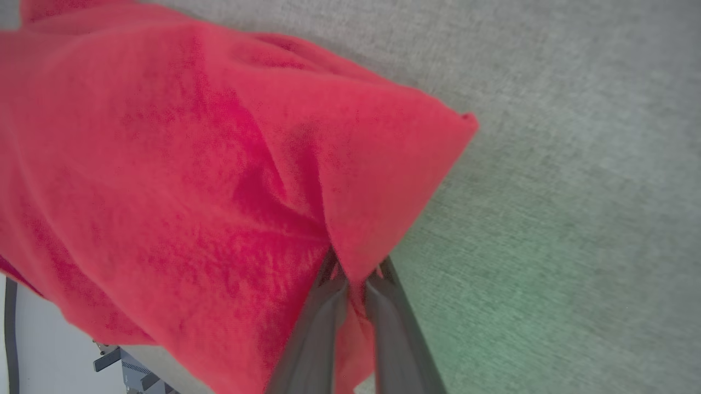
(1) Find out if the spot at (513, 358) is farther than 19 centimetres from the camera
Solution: No.
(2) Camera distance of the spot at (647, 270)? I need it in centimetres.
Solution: The spot at (647, 270) sits about 8.3 centimetres away.
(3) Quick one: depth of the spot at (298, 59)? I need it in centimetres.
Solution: It's about 9.4 centimetres away.
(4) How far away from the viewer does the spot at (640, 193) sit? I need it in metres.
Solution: 0.081 metres or so.
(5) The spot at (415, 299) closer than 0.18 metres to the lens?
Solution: Yes.
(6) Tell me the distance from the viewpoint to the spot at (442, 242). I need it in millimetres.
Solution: The spot at (442, 242) sits about 97 millimetres away.
